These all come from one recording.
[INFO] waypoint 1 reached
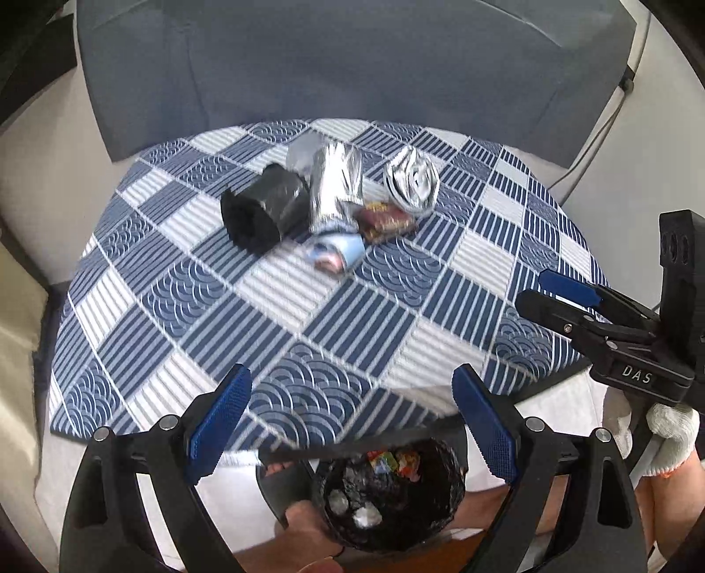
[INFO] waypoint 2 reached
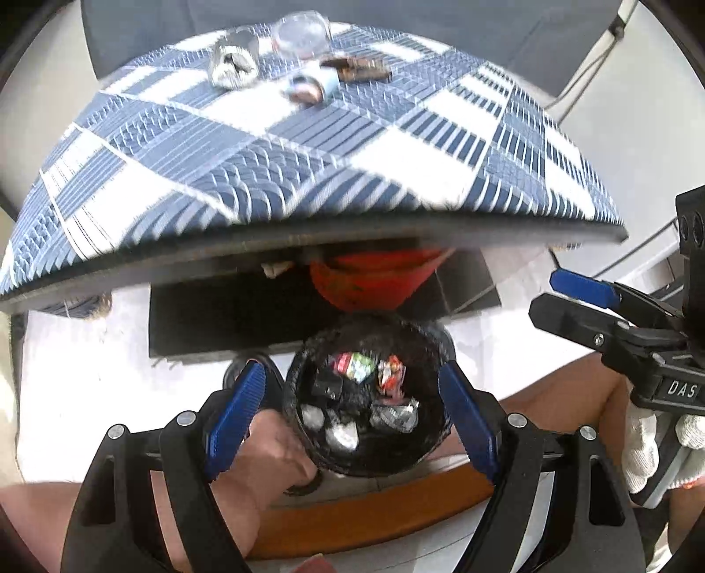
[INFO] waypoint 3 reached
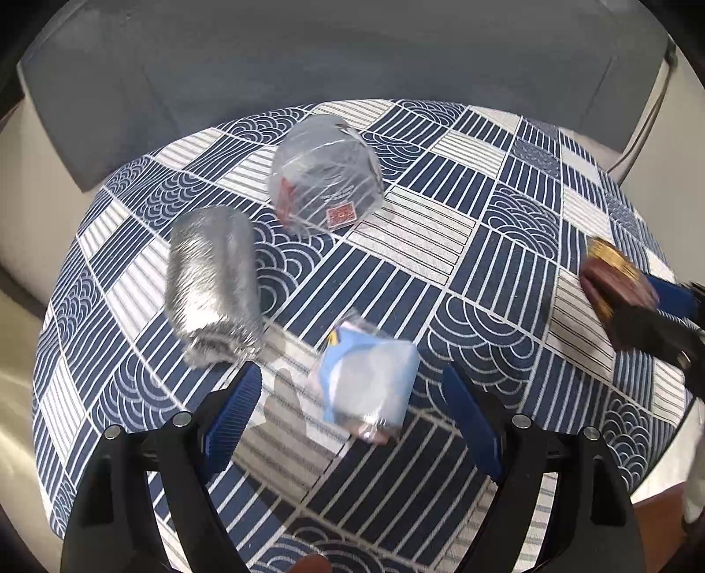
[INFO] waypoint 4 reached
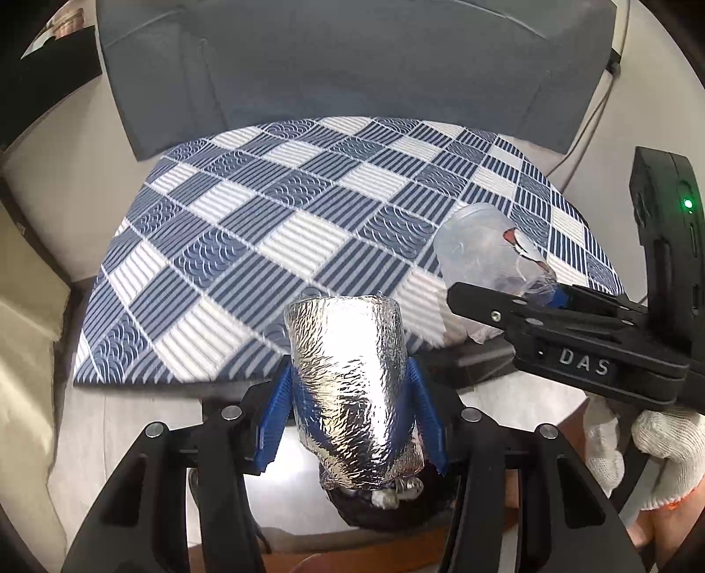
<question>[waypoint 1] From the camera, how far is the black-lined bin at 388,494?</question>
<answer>0.457 meters</answer>
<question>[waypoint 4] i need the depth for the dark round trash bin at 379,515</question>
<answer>0.388 meters</answer>
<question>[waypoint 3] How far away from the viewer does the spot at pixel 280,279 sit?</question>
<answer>0.167 meters</answer>
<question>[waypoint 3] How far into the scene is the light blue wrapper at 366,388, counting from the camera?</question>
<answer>0.104 meters</answer>
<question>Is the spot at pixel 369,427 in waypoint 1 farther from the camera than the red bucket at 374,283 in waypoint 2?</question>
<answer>no</answer>
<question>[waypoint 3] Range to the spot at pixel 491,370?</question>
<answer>0.136 meters</answer>
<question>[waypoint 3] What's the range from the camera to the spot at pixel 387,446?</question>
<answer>0.118 meters</answer>
